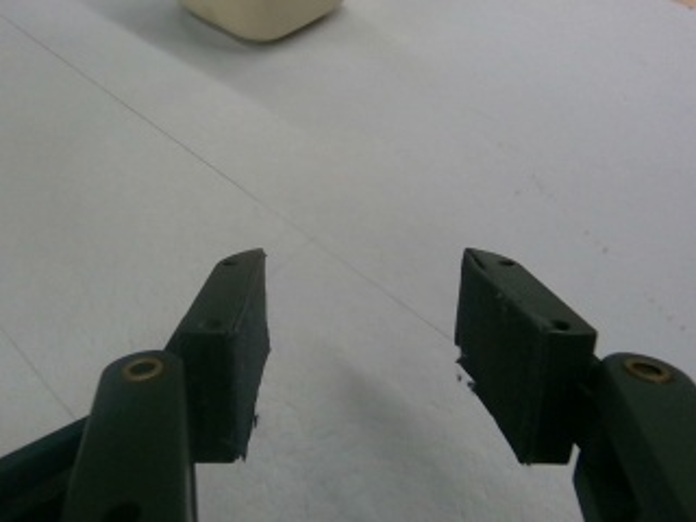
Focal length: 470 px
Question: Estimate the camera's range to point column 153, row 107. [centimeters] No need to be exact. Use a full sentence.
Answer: From where the picture was taken, point column 153, row 107 is about 21 centimeters away.

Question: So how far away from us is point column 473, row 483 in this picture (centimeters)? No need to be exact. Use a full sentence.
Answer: Seen from the camera, point column 473, row 483 lies at a depth of 13 centimeters.

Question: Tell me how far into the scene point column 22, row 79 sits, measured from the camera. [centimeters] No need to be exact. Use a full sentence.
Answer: From the viewpoint of this photo, point column 22, row 79 is 21 centimeters away.

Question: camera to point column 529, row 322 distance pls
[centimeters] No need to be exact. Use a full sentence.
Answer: The depth of point column 529, row 322 is 8 centimeters.

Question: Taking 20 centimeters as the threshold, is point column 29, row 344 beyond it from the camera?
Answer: no

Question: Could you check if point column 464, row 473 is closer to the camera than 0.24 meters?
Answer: yes

